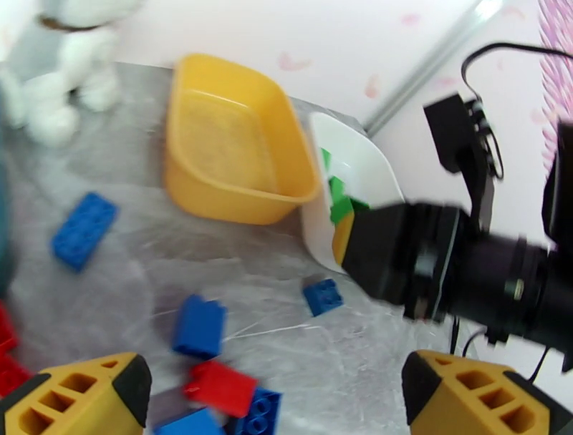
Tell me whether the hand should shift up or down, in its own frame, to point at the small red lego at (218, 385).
down
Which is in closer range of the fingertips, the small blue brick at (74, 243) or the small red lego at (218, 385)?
the small red lego
